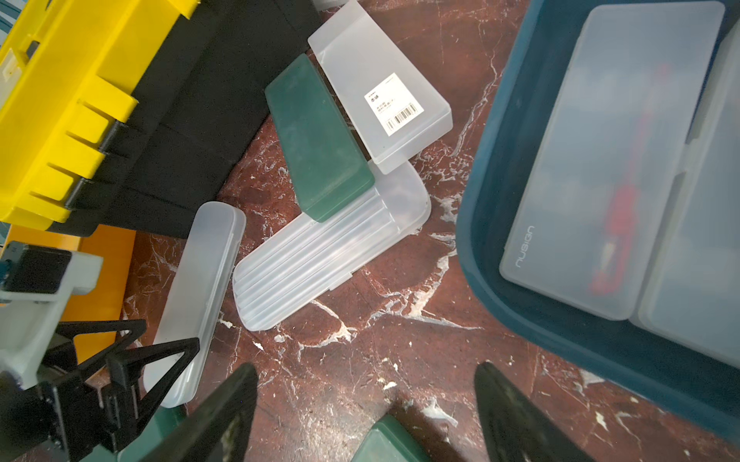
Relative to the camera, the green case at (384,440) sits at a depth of 0.179 m.
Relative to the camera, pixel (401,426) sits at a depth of 0.197 m.
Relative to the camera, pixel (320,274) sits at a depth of 0.252 m.
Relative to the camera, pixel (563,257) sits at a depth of 0.164 m.
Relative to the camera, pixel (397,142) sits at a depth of 0.209 m.
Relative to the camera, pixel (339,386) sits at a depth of 0.226 m.
